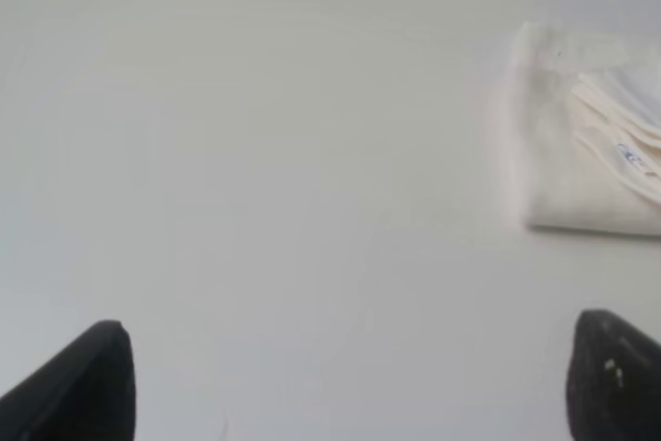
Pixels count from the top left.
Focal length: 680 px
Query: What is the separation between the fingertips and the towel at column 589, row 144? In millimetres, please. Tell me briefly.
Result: Estimated at 400 mm.
